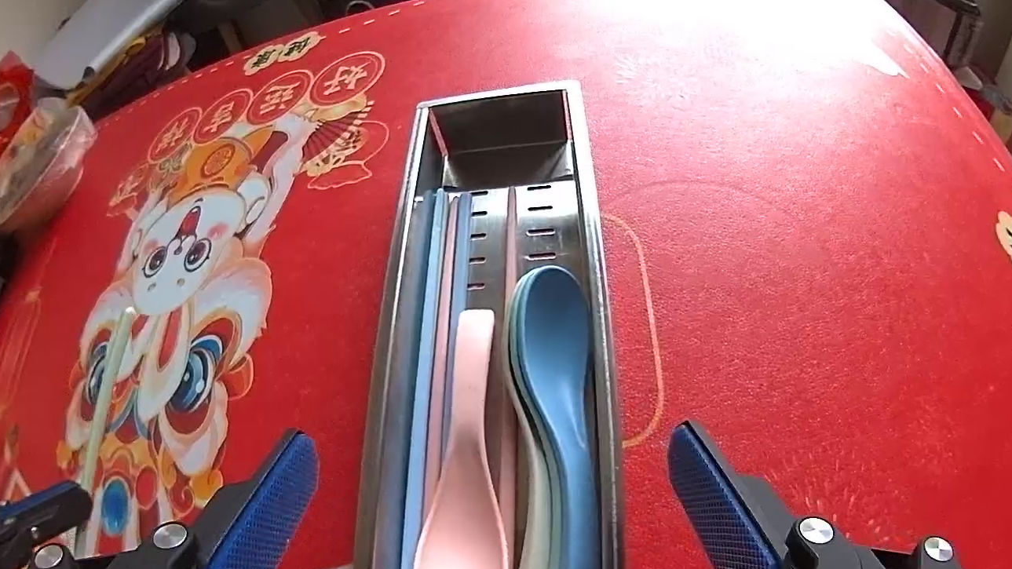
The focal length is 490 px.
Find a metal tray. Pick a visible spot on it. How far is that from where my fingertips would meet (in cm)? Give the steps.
Where the fingertips would meet: at (491, 442), depth ≈ 12.9 cm
Metal tray: at (524, 139), depth ≈ 29.0 cm
Forward = object depth − fingertip depth = 29.0 − 12.9 = 16.1 cm
Right of the fingertips ≈ 2.2 cm
Down from the fingertips ≈ -14.2 cm
Distance = √(forward² + right² + down²) = √(16.1² + 2.2² + (-14.2)²) = 21.6 cm
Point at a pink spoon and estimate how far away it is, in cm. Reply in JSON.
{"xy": [463, 553], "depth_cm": 17.3}
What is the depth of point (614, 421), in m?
0.165
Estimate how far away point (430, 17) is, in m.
0.412
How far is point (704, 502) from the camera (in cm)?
9.3
